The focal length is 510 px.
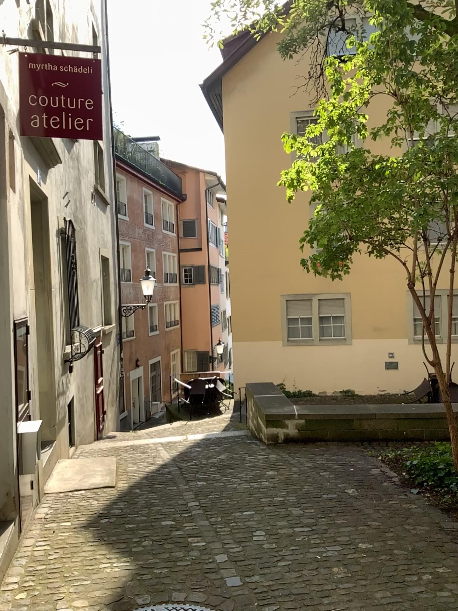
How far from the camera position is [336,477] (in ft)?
16.1

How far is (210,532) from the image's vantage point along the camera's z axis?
362 cm

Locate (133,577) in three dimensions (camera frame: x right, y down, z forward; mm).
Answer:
(-552, 1569, 2930)

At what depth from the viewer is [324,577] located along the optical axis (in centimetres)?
290

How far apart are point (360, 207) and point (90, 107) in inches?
94.4

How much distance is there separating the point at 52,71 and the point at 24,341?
1786 millimetres

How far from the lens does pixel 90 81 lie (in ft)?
9.63

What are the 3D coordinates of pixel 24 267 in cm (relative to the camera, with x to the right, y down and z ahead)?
(-144, -25, 358)

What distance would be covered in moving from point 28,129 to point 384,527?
11.5 ft

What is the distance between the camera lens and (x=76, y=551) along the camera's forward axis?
3.31 m

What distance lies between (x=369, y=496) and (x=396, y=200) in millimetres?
2465

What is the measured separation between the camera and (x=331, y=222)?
4832 mm

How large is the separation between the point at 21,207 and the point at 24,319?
2.57 ft

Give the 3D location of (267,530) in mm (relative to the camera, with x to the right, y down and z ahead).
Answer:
(265, 1610, 3641)

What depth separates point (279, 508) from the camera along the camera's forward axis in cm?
408

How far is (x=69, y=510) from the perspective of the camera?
4.10 meters

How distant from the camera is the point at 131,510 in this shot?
13.4 ft
